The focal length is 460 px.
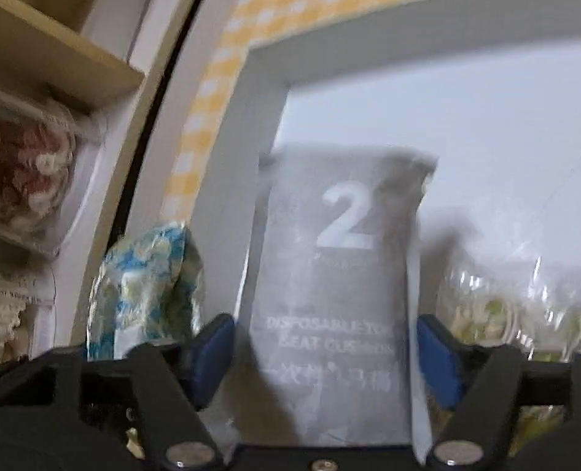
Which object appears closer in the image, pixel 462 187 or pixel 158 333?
pixel 158 333

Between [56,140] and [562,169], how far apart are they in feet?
1.584

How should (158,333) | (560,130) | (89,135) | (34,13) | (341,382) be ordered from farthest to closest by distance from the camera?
(89,135) → (34,13) → (560,130) → (158,333) → (341,382)

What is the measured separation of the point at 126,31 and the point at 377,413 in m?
0.570

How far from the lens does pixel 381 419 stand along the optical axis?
0.121 meters

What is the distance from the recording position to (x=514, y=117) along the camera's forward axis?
0.728 ft

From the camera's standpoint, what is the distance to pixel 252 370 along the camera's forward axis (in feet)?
0.436

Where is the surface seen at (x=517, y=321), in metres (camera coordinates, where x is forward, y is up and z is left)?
(0.158, -0.034, -0.086)

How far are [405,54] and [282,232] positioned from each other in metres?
0.190

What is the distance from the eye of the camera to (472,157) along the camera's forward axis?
0.232m

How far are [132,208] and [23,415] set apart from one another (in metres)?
0.411

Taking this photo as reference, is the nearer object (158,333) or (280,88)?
(158,333)

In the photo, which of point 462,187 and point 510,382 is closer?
point 510,382

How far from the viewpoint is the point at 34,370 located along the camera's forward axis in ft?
0.261

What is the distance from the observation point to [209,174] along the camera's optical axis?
0.942ft

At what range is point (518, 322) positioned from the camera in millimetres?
157

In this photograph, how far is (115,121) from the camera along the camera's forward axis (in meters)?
0.481

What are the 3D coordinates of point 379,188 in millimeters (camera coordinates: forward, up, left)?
(143, 15, -28)

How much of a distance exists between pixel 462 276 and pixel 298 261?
9.4cm

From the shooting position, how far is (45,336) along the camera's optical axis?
1.447 ft

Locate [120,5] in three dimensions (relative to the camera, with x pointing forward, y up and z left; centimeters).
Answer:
(52.7, 30.4, 23.5)

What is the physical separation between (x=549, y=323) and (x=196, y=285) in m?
0.138

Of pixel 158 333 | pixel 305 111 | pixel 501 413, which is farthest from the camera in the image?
pixel 305 111
